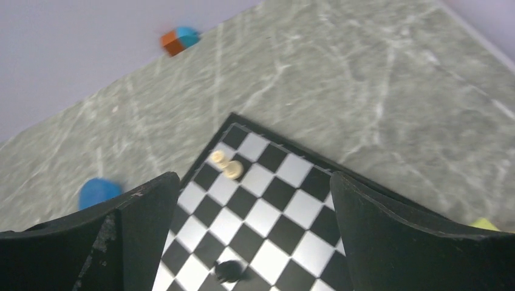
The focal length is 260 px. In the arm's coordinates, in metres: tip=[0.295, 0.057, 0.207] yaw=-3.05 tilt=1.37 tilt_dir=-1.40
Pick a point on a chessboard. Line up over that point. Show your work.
Chessboard: pixel (256, 219)
Where the gripper would land: (313, 230)
Error right in the image ~ -0.069 m
Error up in the image ~ 0.016 m
Image right, in the arm's axes = (cos(yaw), sin(yaw)) = (cos(-3.05), sin(-3.05)) = (-0.996, -0.091)
Image up, in the arm's axes = (-sin(yaw), cos(yaw)) = (0.091, -0.996)
Move = error right * image right + error up * image up = -0.069 * (-0.996, -0.091) + 0.016 * (0.091, -0.996) = (0.070, -0.010) m
Target = tip + move = (0.295, 0.057) + (0.070, -0.010) = (0.365, 0.047) m
Length of the move = sqrt(0.070**2 + (-0.010)**2) = 0.071 m
Lined up already (within 0.02 m)? 0.071 >= 0.02, so no
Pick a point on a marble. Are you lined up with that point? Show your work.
Marble: pixel (364, 76)
Where the gripper would land: (313, 230)
Error right in the image ~ 0.090 m
Error up in the image ~ 0.217 m
Image right, in the arm's axes = (cos(yaw), sin(yaw)) = (cos(-3.05), sin(-3.05)) = (-0.996, -0.091)
Image up, in the arm's axes = (-sin(yaw), cos(yaw)) = (0.091, -0.996)
Move = error right * image right + error up * image up = 0.090 * (-0.996, -0.091) + 0.217 * (0.091, -0.996) = (-0.070, -0.224) m
Target = tip + move = (0.295, 0.057) + (-0.070, -0.224) = (0.225, -0.167) m
Length of the move = sqrt((-0.070)**2 + (-0.224)**2) = 0.235 m
Lined up (within 0.02 m)? 0.235 >= 0.02, so no
